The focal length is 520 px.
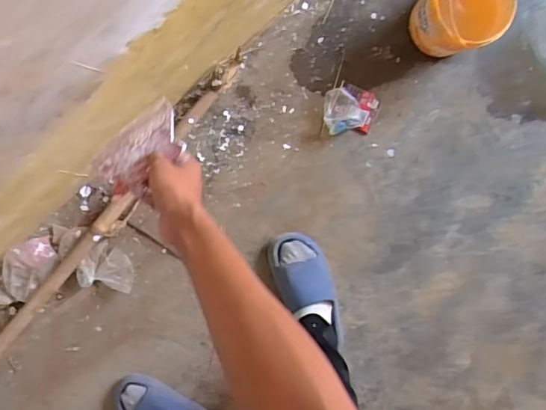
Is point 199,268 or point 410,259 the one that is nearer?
point 199,268

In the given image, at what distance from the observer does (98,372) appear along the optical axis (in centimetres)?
114.7

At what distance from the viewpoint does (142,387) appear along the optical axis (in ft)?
3.692

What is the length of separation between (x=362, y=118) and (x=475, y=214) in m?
0.332

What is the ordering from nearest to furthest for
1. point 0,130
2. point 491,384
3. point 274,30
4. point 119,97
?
point 0,130, point 119,97, point 274,30, point 491,384

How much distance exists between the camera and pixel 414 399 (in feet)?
3.995

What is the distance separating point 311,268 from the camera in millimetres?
1119

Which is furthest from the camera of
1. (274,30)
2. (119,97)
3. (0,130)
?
(274,30)

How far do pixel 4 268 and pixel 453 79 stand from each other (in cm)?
104.5

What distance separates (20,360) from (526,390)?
116.8cm

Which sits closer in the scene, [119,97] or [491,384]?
[119,97]

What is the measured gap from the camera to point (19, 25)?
1.118 feet

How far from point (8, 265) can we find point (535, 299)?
117.2 centimetres

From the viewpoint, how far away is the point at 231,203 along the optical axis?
1138mm

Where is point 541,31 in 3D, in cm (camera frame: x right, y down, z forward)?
(59.1, -38.1, 117.3)

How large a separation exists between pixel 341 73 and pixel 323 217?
315 millimetres

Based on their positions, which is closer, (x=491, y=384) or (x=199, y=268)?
(x=199, y=268)

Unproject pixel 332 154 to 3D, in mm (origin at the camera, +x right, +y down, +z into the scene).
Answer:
(129, -111, 1145)

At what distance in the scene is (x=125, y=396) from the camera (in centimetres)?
112.7

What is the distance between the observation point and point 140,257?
3.736ft

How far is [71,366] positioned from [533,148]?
1.148 m

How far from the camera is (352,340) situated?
120.9 centimetres

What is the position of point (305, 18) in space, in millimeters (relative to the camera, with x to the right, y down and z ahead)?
(70, -399, 1113)
